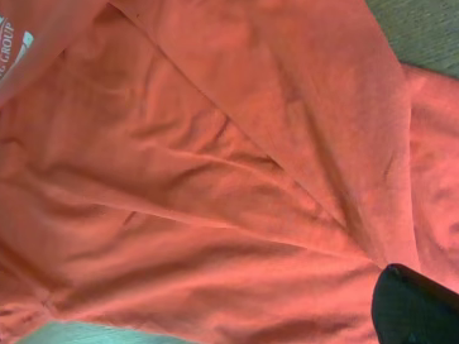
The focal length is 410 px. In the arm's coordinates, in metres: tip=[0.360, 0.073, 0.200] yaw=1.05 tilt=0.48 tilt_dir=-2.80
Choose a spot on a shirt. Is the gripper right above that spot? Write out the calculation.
Shirt: at (199, 122)
Going straight down, the gripper lands at: (293, 150)
Error right in the picture ≈ -0.071 m
Error up in the picture ≈ 0.017 m
Picture right, in the arm's axes = (cos(yaw), sin(yaw)) = (cos(1.05), sin(1.05)) = (0.498, 0.867)
Picture up, in the arm's axes = (-sin(yaw), cos(yaw)) = (-0.867, 0.498)
Move = error right · picture right + error up · picture up = -0.071 · (0.498, 0.867) + 0.017 · (-0.867, 0.498) = (-0.050, -0.053) m
Target = tip + move = (0.360, 0.073) + (-0.050, -0.053) = (0.310, 0.020) m
Distance to move = √((-0.050)² + (-0.053)²) = 0.073 m
Lined up (within 0.02 m)? 0.073 ≥ 0.02, so no
